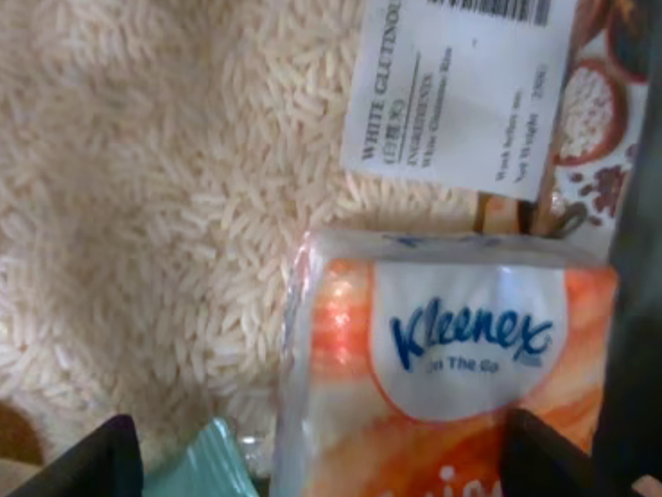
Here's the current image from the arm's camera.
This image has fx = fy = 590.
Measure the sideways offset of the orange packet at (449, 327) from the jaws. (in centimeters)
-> right 2.0 cm
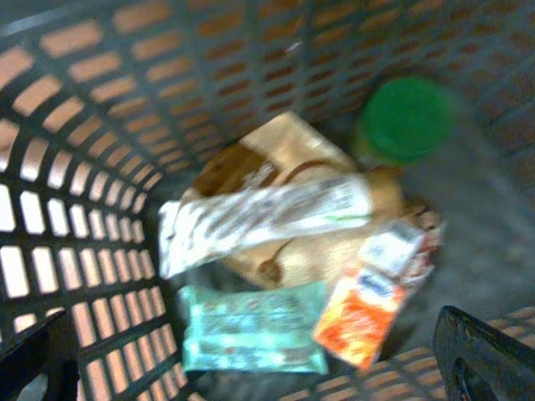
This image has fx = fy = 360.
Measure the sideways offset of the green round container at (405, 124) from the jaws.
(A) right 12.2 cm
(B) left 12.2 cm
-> A
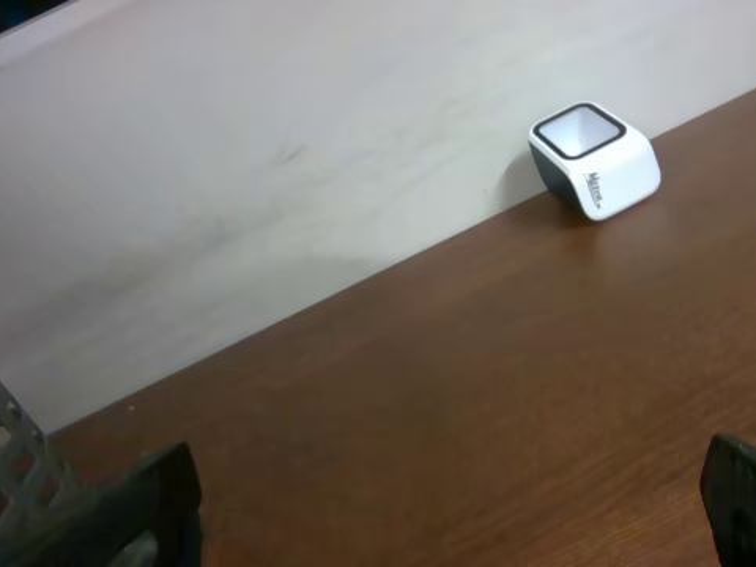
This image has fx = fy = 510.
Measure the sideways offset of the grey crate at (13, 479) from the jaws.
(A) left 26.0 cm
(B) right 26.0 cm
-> A
